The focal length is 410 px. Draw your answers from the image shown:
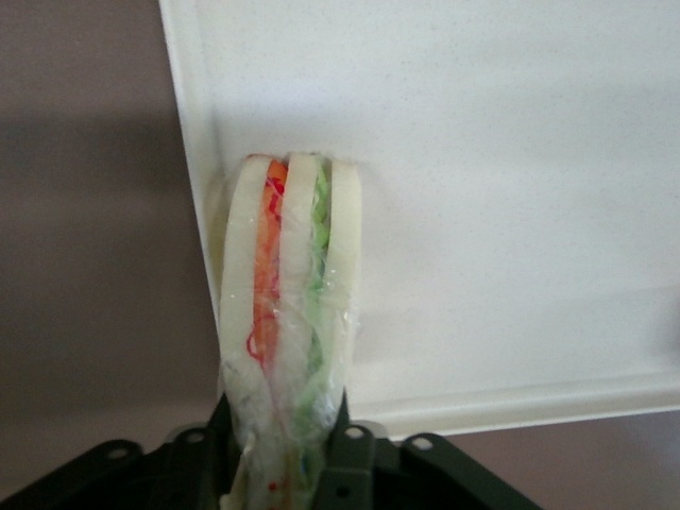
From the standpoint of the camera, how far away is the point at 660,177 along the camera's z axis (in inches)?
8.04

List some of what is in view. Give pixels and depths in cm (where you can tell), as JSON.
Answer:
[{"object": "beige tray", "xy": [510, 158], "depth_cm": 19.3}, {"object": "clear-wrapped sandwich", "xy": [287, 298]}]

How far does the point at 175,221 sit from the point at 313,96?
85 mm

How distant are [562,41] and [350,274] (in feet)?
0.459

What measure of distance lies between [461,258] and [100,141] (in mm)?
175

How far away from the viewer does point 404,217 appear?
0.651ft

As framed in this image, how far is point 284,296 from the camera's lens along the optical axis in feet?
0.429

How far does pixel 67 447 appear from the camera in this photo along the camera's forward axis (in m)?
0.234

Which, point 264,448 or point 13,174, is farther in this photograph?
point 13,174

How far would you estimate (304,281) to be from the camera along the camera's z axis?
0.439 ft

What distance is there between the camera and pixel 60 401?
0.727ft

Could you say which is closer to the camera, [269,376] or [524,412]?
[269,376]

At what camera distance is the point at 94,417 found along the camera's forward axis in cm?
22.8

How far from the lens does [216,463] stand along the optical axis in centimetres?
11.5

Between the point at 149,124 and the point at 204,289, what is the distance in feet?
0.261

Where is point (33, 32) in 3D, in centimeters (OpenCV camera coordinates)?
(-11.9, -8.8, 15.9)

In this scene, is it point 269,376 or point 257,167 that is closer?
point 269,376

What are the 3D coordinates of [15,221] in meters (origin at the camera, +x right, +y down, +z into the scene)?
(-0.148, -0.018, 0.184)
